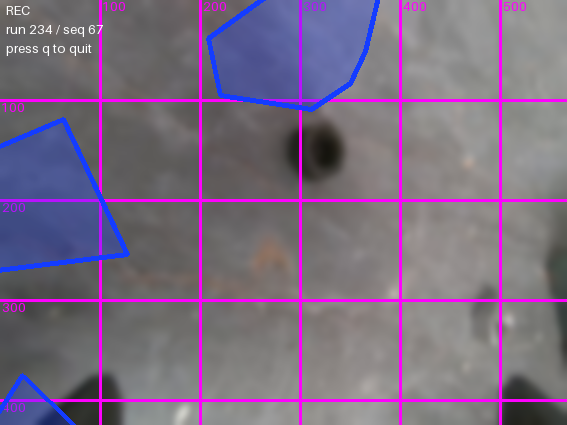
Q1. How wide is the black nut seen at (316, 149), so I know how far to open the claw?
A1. 1 inch

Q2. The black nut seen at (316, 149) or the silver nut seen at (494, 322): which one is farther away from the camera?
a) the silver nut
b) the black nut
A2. a) the silver nut

